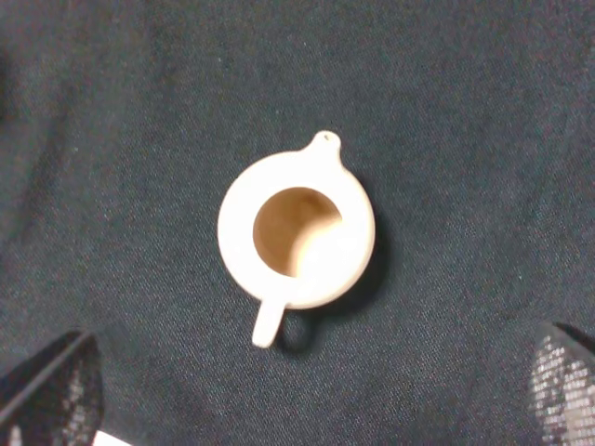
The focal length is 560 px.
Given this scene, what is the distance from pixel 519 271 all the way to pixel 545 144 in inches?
3.19

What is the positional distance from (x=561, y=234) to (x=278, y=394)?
203 millimetres

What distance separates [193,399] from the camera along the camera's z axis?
345mm

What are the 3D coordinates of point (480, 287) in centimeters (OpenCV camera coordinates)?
(11.3, 4.0, 35.6)

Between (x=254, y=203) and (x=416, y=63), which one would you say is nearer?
(x=254, y=203)

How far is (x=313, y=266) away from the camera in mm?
328

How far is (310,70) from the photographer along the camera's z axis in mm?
347

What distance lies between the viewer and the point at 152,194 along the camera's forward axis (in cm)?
34.3

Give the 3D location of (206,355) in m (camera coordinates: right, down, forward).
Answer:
(-0.056, 0.080, 0.346)

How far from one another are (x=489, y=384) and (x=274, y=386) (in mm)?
134

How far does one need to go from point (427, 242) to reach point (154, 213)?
0.553ft

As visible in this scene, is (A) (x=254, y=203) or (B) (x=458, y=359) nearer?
(A) (x=254, y=203)

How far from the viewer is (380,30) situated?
1.144 feet

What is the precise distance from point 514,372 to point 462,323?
0.045m

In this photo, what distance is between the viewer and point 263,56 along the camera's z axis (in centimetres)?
34.5

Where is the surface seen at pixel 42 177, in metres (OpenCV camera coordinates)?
(-0.152, -0.028, 0.338)

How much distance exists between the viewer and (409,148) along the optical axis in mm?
352

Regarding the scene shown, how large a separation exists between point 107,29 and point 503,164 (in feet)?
0.833

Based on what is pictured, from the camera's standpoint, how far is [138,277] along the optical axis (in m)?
0.343

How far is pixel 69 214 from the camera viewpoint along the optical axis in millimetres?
340
